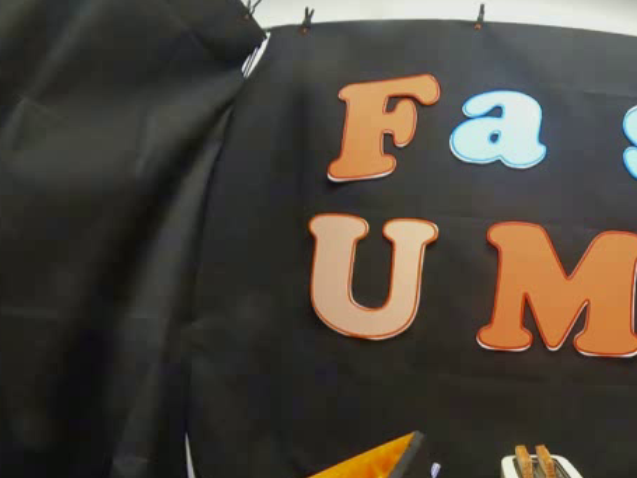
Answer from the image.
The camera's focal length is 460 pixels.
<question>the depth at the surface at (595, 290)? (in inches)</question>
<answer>30.7</answer>
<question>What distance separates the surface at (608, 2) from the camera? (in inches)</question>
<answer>67.8</answer>
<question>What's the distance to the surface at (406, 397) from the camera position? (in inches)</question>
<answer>34.6</answer>
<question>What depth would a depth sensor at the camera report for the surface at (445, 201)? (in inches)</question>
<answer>38.1</answer>
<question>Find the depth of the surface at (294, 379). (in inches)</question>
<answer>39.2</answer>
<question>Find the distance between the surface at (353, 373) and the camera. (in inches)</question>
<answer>37.2</answer>
